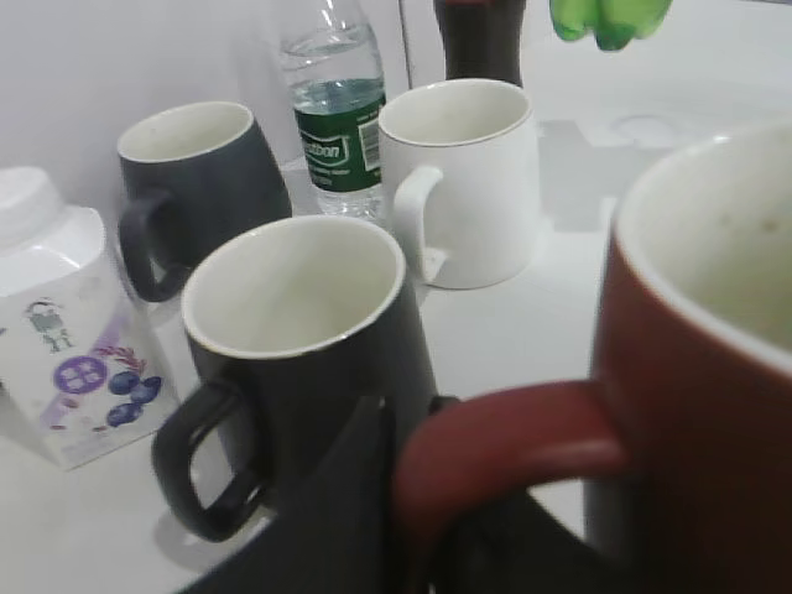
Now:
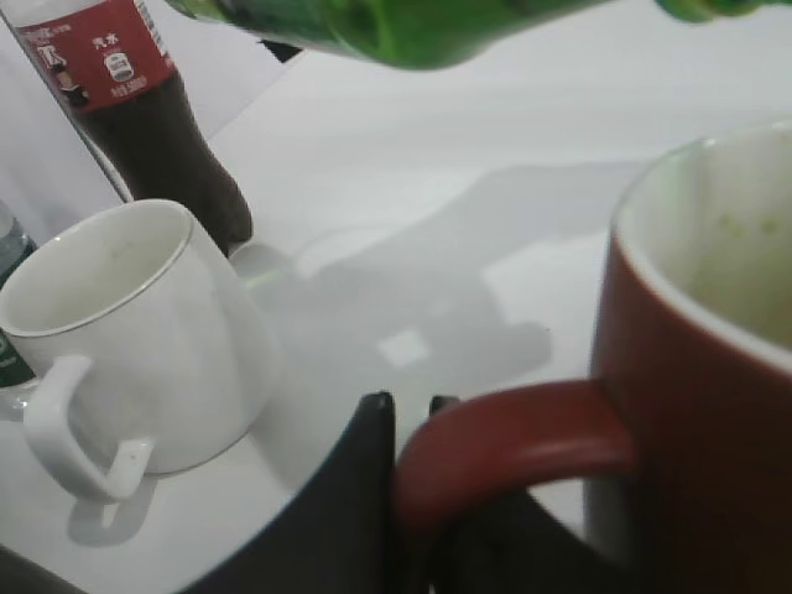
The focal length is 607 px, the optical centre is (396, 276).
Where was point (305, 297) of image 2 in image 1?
[564, 204]
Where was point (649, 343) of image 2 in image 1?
on the gripper
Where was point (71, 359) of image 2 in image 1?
[429, 169]
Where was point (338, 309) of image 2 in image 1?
[594, 220]
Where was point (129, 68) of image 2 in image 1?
out of view
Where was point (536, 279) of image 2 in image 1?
out of view
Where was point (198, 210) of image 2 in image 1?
hidden
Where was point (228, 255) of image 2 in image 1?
hidden
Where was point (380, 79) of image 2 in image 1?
[660, 51]
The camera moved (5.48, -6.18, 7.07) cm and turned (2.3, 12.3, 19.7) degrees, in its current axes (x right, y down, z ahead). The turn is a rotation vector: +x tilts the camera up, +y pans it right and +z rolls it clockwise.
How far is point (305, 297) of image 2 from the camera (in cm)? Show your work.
In image 1: (564, 204)
Lens distortion: small
With the camera's turn undone = (564, 204) rotated by (-2.3, -12.3, -19.7) degrees = (403, 201)
Disparity in x = 403 - 305 = 98 px
Pixels from centre = 403 - 396 = 7 px
Depth = (focal length · move right - pixels from centre · move ahead) / disparity = (607 · 5.48 - 7 · 7.07) / 98 = (3326.36 - 49.49) / 98 = 3276.87 / 98 = 33.4 cm
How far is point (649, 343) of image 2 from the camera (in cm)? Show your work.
In image 1: it moves with the camera, so can't triangulate
Depth by eye ≈ 6.7 cm
